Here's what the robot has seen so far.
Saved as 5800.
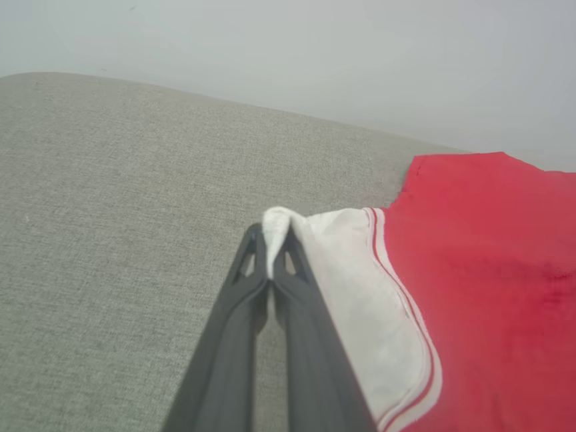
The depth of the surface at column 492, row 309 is 22.3 centimeters.
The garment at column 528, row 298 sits 23.5 centimeters from the camera.
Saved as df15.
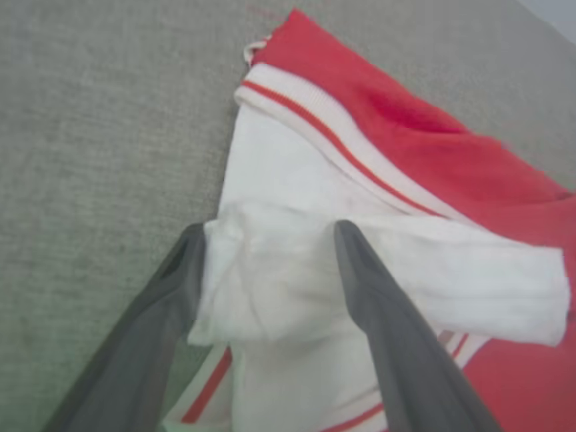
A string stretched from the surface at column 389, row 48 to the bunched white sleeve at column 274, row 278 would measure 15.6 centimeters.
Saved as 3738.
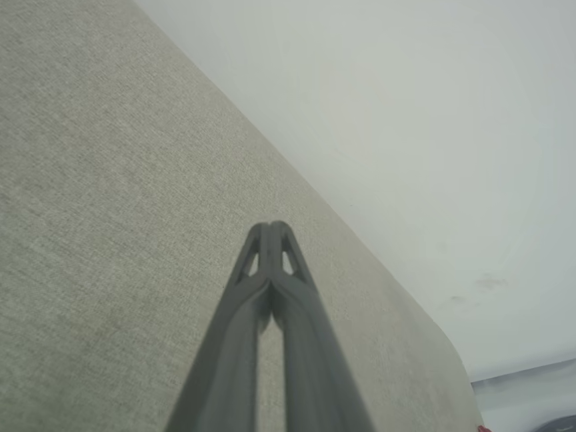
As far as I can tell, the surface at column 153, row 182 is 22.3 centimeters from the camera.
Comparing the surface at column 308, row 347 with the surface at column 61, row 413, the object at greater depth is the surface at column 61, row 413.
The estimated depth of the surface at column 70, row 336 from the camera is 14.3 centimeters.
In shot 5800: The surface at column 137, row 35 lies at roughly 52.8 centimeters from the camera.
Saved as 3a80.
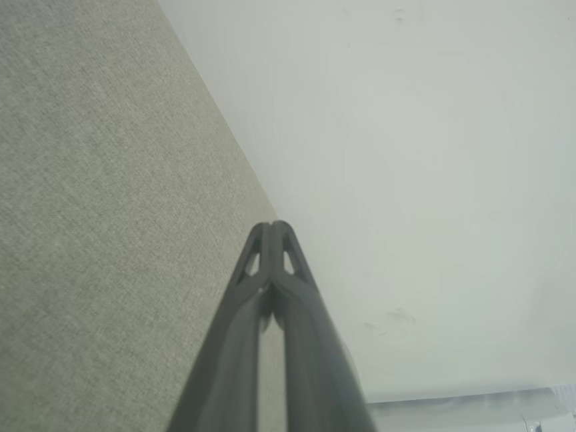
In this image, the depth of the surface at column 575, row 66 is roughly 50.0 centimeters.
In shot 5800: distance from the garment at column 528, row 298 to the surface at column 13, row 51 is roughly 81.8 centimeters
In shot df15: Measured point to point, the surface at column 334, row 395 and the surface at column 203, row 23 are 15.8 centimeters apart.
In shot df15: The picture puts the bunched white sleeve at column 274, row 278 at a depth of 11.1 centimeters.
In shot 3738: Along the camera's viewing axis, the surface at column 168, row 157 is 24.7 centimeters out.
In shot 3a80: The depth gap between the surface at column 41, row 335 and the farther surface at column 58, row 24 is 5.0 centimeters.
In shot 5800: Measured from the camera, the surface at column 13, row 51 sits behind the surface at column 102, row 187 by 30.7 centimeters.
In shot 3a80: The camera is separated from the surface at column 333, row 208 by 70.2 centimeters.
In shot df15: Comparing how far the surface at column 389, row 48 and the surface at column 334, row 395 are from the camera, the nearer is the surface at column 334, row 395.
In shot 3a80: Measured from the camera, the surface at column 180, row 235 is 24.2 centimeters away.
